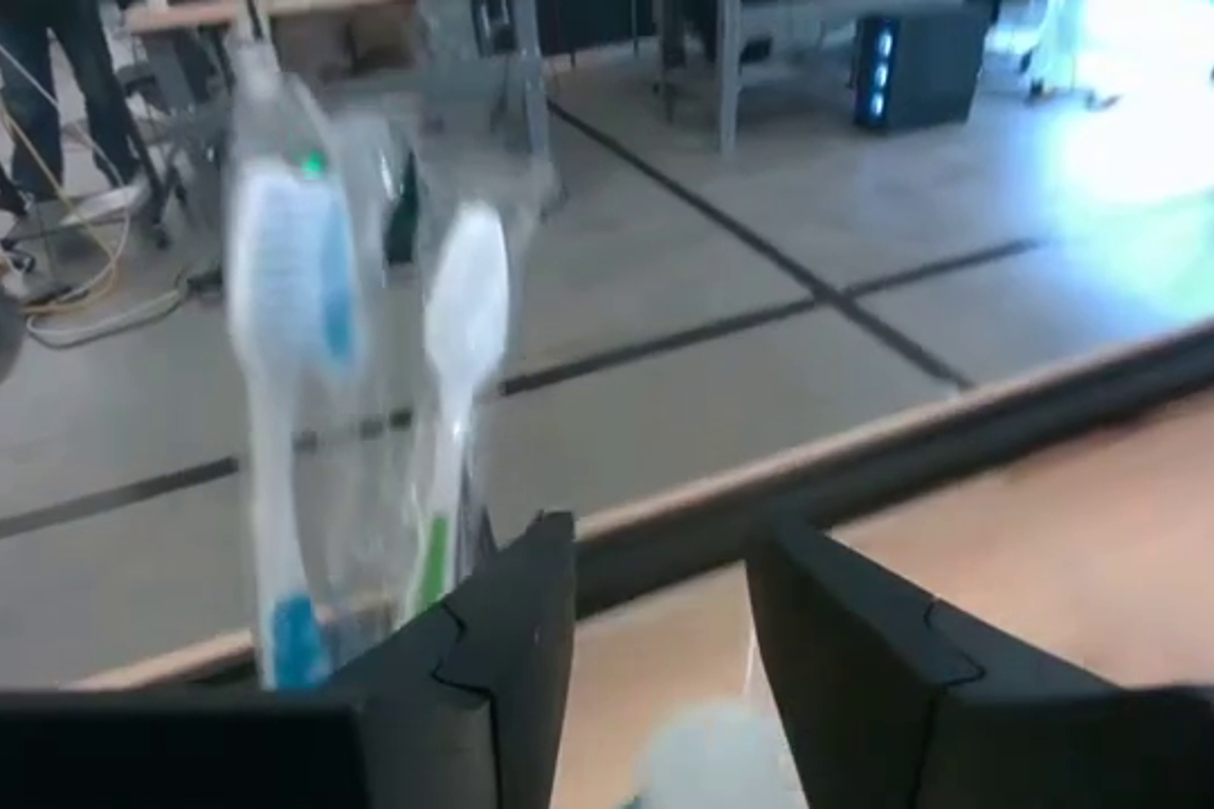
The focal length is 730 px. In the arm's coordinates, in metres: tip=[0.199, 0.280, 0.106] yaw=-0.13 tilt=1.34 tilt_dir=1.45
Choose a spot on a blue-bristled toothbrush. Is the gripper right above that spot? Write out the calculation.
Blue-bristled toothbrush: pixel (291, 237)
Where the gripper would land: below the picture
Error right in the picture ≈ -0.049 m
Error up in the picture ≈ 0.014 m
Picture right, in the arm's axes = (cos(yaw), sin(yaw)) = (cos(-0.13), sin(-0.13)) = (0.992, -0.130)
Picture up, in the arm's axes = (-sin(yaw), cos(yaw)) = (0.130, 0.992)
Move = error right * picture right + error up * picture up = -0.049 * (0.992, -0.130) + 0.014 * (0.130, 0.992) = (-0.047, 0.020) m
Goal = tip + move = (0.199, 0.280) + (-0.047, 0.020) = (0.152, 0.300) m
Length of the move = sqrt((-0.047)^2 + 0.020^2) = 0.051 m
Lined up (within 0.02 m)? 0.051 >= 0.02, so no
